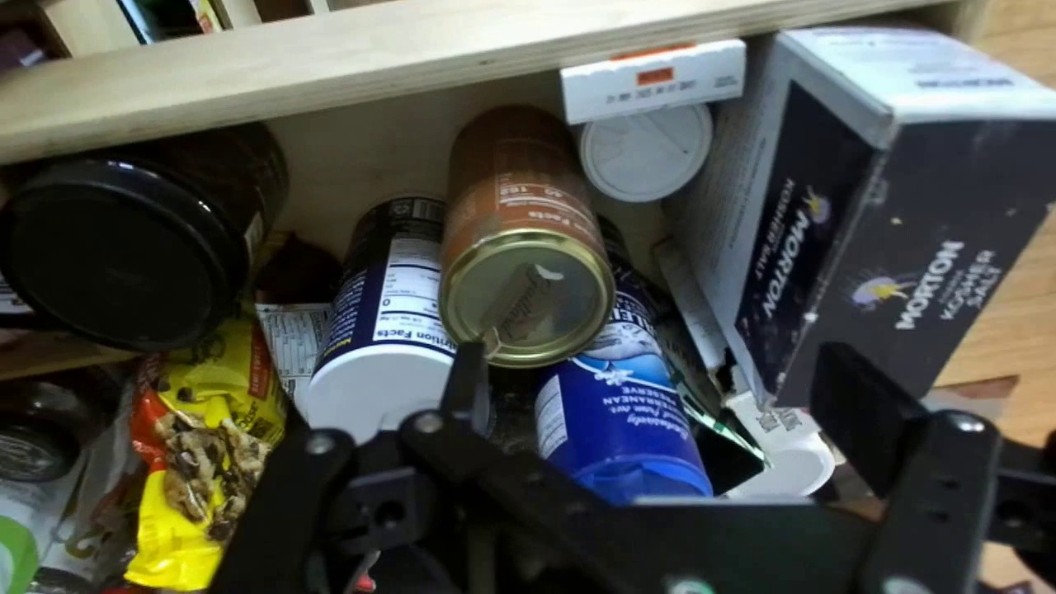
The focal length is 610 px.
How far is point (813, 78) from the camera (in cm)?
21.2
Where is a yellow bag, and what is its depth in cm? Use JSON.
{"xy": [210, 407], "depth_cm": 31.0}
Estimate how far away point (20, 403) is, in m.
0.352
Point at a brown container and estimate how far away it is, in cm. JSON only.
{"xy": [525, 281], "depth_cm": 25.7}
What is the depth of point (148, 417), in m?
0.311
